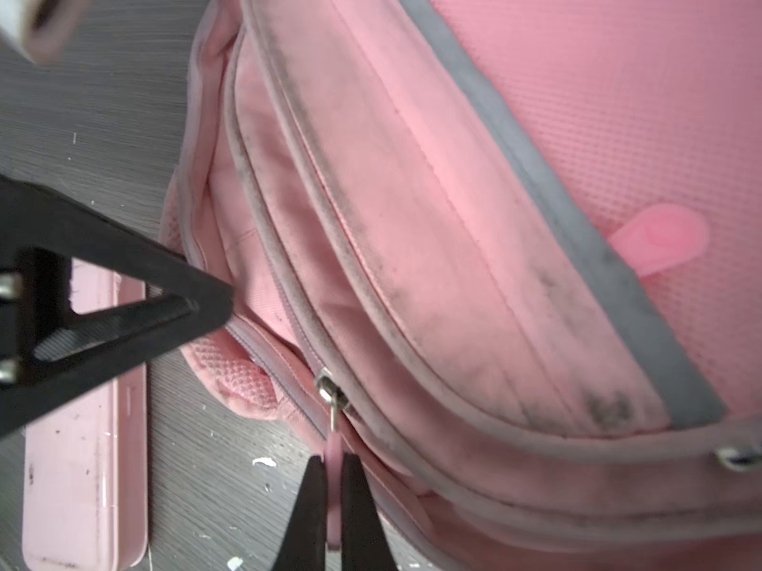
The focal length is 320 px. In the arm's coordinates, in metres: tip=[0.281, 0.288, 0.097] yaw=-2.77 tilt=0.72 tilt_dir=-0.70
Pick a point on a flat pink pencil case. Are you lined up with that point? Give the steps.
Flat pink pencil case: pixel (79, 445)
Spot straight below the gripper: (333, 469)
Error right in the picture ≈ -0.196 m
Error up in the picture ≈ -0.028 m (as if seen from straight overhead; perspective puts the point's pixel above the landing spot)
Picture right, in the arm's axes = (cos(yaw), sin(yaw)) = (cos(-2.77), sin(-2.77)) = (-0.932, -0.363)
Picture up, in the arm's axes = (-sin(yaw), cos(yaw)) = (0.363, -0.932)
Move = error right × picture right + error up × picture up = -0.196 × (-0.932, -0.363) + (-0.028) × (0.363, -0.932) = (0.173, 0.097) m
Goal = tip + move = (0.281, 0.288) + (0.173, 0.097) = (0.454, 0.385) m
Length of the move = √(0.173² + 0.097²) = 0.198 m
Lined up (within 0.02 m)? 0.198 ≥ 0.02, so no
